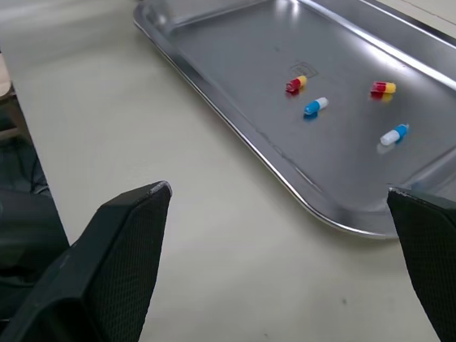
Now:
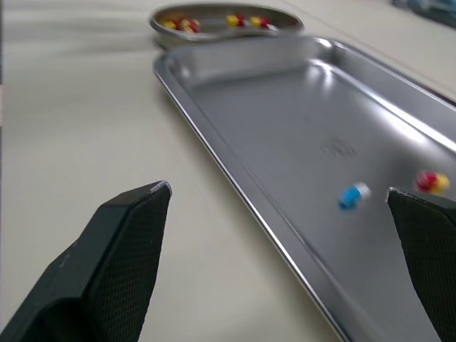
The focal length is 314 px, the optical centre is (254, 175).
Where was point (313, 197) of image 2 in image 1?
[281, 112]
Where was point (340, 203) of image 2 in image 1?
[304, 114]
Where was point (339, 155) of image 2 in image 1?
[304, 76]
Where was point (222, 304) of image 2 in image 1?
[215, 192]
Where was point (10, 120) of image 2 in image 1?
[21, 82]
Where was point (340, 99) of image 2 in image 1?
[306, 26]
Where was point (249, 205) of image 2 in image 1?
[226, 119]
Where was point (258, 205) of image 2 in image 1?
[232, 118]
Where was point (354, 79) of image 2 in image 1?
[319, 5]
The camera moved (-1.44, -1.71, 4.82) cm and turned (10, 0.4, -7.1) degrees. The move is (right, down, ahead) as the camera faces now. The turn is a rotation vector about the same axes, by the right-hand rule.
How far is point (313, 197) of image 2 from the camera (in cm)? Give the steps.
Match in image 1: (281, 112)
Lens distortion: small
With the camera's turn undone = (281, 112) rotated by (-10, -0.4, 7.1) degrees = (282, 171)
Disparity in x = 282 - 313 = -31 px
Pixels from centre = 282 - 254 = 28 px
Depth = (focal length · move right - pixels from centre · move ahead) / disparity = (314 · (-1.44) - 28 · 4.82) / (-31) = (-452.16 - 134.96) / (-31) = -587.12 / (-31) = 18.9 cm
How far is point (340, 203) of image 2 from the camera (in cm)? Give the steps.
Match in image 1: (304, 114)
Lens distortion: small
With the camera's turn undone = (304, 114) rotated by (-10, -0.4, 7.1) degrees = (305, 176)
Disparity in x = 305 - 340 = -35 px
Pixels from centre = 305 - 254 = 51 px
Depth = (focal length · move right - pixels from centre · move ahead) / disparity = (314 · (-1.44) - 51 · 4.82) / (-35) = (-452.16 - 245.82) / (-35) = -697.98 / (-35) = 19.9 cm
